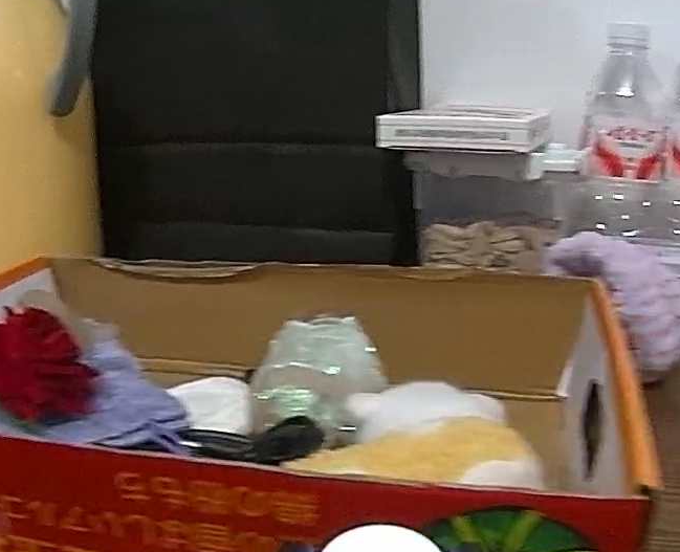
the spot at x=666, y=207 vs the spot at x=132, y=300 farther - The spot at x=666, y=207
the spot at x=229, y=161 vs the spot at x=588, y=284 farther - The spot at x=229, y=161
the spot at x=637, y=546 vs the spot at x=495, y=125 farther - The spot at x=495, y=125
the spot at x=61, y=502 depth (from camera) - 8.7 inches
Distance (the spot at x=637, y=546, the spot at x=229, y=161) - 18.2 inches
